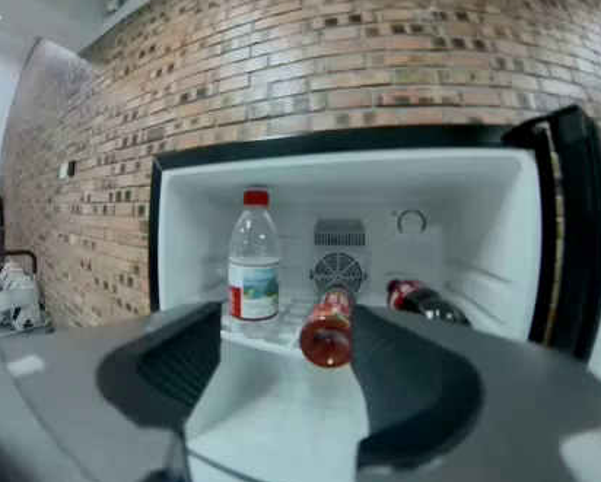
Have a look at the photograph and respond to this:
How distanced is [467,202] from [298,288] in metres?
0.30

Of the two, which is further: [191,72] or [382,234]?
[191,72]

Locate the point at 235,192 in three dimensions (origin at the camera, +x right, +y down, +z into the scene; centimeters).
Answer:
(-9.2, -6.8, 29.9)

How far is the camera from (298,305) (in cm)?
36.7

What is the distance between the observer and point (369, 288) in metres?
0.37

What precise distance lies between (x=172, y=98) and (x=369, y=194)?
0.82 metres

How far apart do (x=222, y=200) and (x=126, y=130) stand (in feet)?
2.88

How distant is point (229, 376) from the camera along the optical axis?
1.208 feet

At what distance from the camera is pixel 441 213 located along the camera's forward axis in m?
0.33

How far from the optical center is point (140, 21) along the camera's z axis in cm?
68.7

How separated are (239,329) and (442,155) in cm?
27.3

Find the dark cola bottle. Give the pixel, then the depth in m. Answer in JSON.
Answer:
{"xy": [432, 300], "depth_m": 0.221}

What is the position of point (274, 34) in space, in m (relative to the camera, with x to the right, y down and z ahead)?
(-0.073, -0.673, 0.531)

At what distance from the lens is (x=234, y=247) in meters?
0.25

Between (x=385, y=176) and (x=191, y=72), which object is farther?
(x=191, y=72)

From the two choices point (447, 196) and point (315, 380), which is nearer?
point (447, 196)

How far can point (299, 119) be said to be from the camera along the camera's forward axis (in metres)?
0.55

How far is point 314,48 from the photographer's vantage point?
1.674 ft
